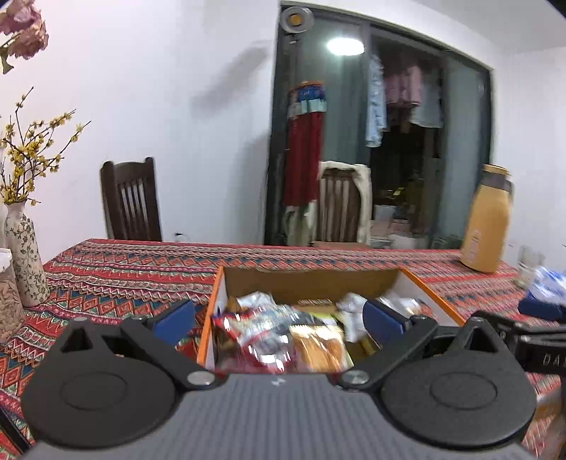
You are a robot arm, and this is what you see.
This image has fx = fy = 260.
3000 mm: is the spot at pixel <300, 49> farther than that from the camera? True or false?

False.

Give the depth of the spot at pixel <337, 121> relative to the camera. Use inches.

77 in or so.

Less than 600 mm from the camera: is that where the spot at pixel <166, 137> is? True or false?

False.

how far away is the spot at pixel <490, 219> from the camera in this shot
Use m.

Roughly 0.57 m.

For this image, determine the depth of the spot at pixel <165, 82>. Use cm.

Depth: 113 cm.

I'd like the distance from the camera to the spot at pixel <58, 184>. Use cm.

50 cm or so.

